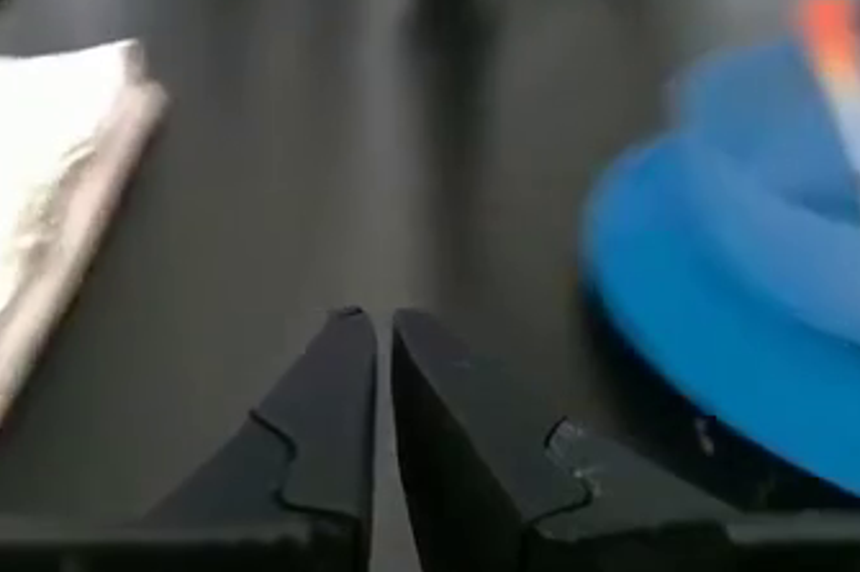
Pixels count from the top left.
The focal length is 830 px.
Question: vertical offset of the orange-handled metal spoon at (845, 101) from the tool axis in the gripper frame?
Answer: Down: 0.024 meters.

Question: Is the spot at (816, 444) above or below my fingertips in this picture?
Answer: Below.

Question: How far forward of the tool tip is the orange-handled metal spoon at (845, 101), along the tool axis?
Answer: 0.259 meters.

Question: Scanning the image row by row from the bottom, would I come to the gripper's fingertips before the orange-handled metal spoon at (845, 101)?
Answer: Yes.

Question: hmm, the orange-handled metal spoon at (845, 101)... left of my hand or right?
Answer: Right.

